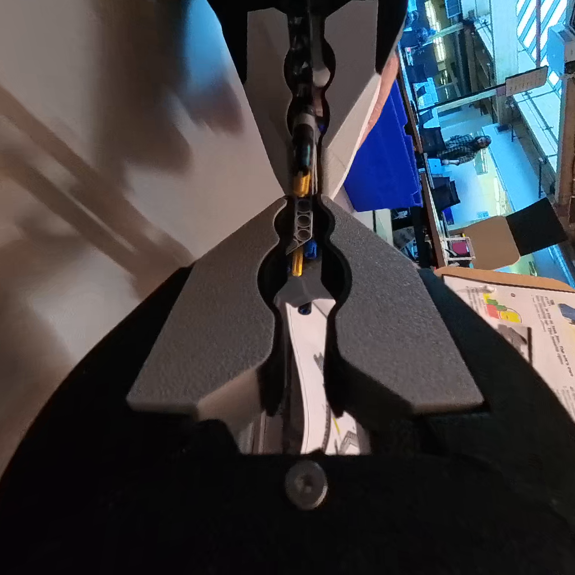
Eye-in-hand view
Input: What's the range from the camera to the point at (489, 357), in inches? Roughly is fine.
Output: 3in from the camera.
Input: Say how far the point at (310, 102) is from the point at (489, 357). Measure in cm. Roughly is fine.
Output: They're about 11cm apart.
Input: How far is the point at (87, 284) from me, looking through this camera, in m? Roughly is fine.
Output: Estimated at 0.15m.
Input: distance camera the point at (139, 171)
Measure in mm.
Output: Maybe 178mm.
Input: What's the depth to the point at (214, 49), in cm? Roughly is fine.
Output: I'd estimate 26cm.
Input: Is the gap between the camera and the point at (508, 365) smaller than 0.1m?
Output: Yes.
